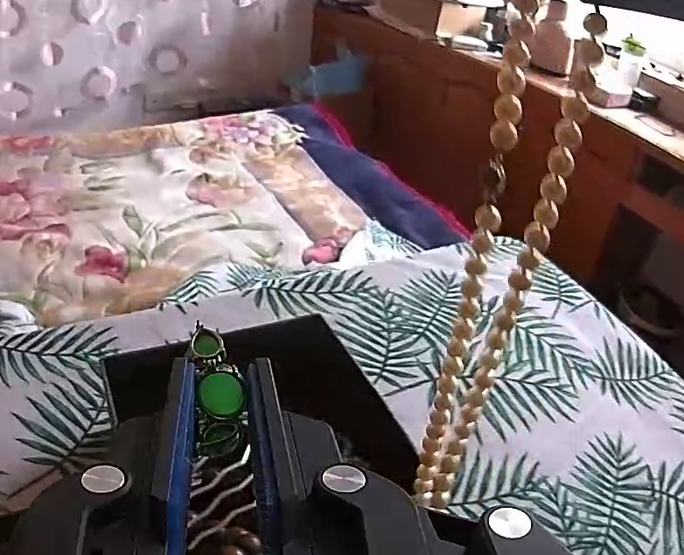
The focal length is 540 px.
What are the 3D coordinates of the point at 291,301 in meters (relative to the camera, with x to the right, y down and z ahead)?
(-0.038, 0.018, 0.412)

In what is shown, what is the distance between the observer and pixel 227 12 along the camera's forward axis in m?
1.923

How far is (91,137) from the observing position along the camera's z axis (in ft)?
4.137

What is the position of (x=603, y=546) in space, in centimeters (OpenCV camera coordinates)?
(16.8, 16.2, 27.2)

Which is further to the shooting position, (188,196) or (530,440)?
(188,196)

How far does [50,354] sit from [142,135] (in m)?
1.118

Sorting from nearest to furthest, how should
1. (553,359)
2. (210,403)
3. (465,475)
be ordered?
(210,403) < (465,475) < (553,359)

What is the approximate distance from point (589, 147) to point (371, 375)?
123.7cm

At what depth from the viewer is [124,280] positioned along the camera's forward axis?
81.6cm

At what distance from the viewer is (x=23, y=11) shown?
1497mm

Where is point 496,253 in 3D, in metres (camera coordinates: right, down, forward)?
(0.154, -0.021, 0.520)

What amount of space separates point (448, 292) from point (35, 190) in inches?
37.63

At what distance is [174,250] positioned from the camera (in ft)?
3.006

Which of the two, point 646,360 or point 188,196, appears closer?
point 646,360

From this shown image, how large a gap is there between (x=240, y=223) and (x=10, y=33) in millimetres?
1319

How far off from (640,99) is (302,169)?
3.503 feet

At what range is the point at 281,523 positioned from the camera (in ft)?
0.248

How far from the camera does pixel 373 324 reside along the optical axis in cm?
40.5

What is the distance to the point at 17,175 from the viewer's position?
3.475 feet

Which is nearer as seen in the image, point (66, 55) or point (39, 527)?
point (39, 527)

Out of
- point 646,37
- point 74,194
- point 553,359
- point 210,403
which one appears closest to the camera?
point 210,403

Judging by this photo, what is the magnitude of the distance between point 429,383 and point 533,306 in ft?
0.497

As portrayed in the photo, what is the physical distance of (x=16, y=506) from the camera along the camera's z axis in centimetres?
22.7
